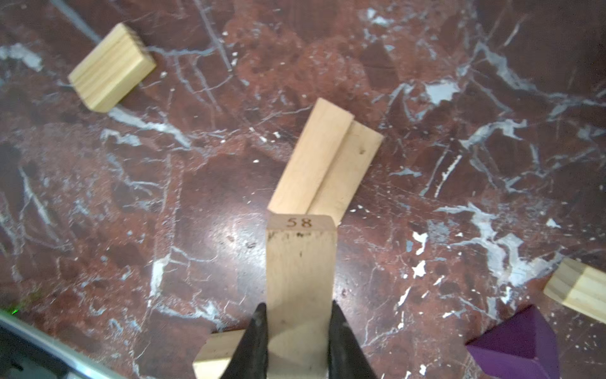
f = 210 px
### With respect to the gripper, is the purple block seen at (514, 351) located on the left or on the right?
right

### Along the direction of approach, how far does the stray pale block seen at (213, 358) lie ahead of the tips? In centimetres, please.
roughly 3.3 cm

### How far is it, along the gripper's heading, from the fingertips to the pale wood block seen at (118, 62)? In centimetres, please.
roughly 12.5 cm

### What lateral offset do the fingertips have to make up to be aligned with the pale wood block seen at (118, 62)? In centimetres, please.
left by 13.0 cm

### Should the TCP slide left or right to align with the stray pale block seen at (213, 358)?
left

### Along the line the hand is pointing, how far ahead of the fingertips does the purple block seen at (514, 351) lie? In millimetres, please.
roughly 22 mm

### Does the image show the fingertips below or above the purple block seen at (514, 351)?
above

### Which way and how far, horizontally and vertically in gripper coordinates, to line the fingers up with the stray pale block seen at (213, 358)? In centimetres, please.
left by 6.2 cm and down by 9.7 cm

